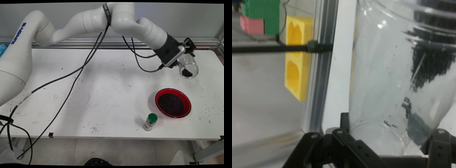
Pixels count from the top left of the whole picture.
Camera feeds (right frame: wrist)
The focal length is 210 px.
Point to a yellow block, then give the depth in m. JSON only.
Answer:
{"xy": [297, 58], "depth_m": 0.785}

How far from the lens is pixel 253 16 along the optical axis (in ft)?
6.62

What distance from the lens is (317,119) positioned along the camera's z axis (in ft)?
2.73

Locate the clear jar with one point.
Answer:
[389, 87]

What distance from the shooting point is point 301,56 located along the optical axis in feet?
2.46

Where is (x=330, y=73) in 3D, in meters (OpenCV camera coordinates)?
(-0.037, -0.029, 0.589)

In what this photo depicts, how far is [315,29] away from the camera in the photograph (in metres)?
0.71

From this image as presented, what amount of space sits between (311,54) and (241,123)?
492 millimetres

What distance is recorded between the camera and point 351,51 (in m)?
0.51

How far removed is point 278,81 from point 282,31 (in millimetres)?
1030

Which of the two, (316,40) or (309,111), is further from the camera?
(309,111)

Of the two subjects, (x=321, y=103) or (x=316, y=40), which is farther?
(x=321, y=103)

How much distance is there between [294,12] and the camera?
78.95 inches

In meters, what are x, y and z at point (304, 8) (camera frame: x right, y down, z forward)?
(-0.346, -0.663, 1.863)

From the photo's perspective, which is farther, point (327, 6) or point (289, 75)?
point (289, 75)

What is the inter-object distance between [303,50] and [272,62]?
43.62 inches

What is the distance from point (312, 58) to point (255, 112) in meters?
0.50

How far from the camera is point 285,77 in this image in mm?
894

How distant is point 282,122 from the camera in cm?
102.2
